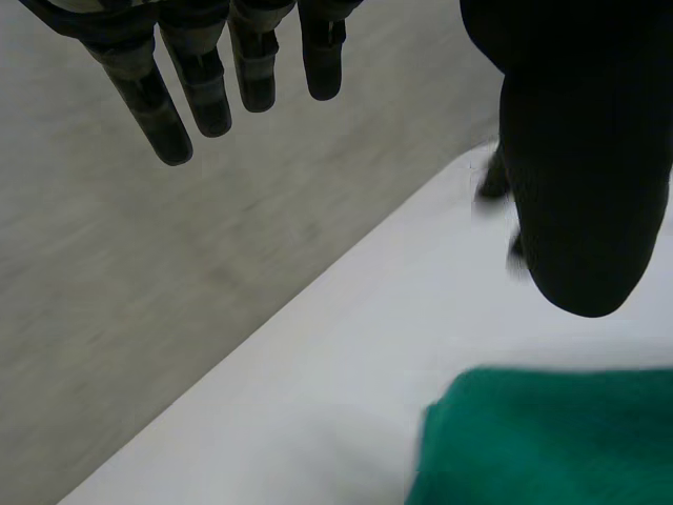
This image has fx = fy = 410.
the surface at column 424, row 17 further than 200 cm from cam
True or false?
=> False
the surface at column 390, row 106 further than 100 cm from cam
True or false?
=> False
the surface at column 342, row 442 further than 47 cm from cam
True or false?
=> False
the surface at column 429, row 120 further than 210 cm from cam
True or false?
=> False
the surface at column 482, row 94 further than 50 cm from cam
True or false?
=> True
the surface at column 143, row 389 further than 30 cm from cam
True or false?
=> True
